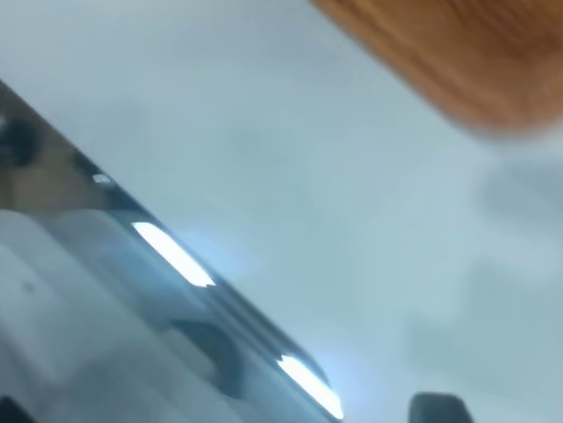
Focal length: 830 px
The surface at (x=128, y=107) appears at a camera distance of 43.0 centimetres.
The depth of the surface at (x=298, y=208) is 41.0 centimetres.
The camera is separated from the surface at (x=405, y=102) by 39.5 centimetres.
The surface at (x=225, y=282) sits 41.9 centimetres from the camera.
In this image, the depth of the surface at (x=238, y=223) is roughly 41.8 centimetres.
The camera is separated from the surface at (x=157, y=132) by 42.7 centimetres.
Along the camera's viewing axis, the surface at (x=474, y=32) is 37.1 centimetres out.
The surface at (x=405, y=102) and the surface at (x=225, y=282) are 12.5 centimetres apart.
